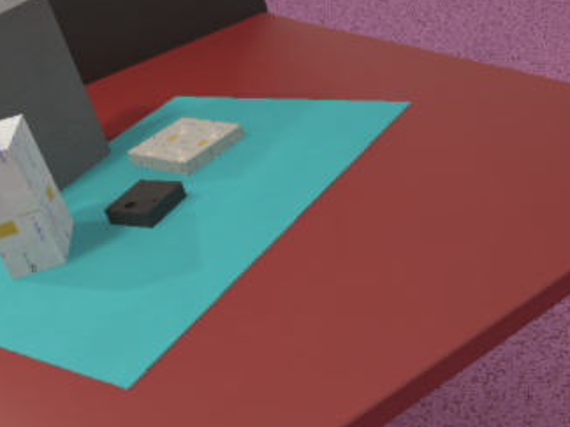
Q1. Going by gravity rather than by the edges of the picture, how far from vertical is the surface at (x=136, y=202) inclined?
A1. Approximately 86°.

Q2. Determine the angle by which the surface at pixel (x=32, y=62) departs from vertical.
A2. Approximately 0°.

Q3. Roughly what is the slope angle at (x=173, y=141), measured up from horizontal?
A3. Approximately 0°.

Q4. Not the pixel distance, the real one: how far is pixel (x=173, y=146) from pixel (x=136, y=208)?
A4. Approximately 6.4 in.

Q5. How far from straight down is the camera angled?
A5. Approximately 61°.

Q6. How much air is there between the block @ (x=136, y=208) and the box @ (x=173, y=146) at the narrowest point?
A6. Approximately 1.8 in.

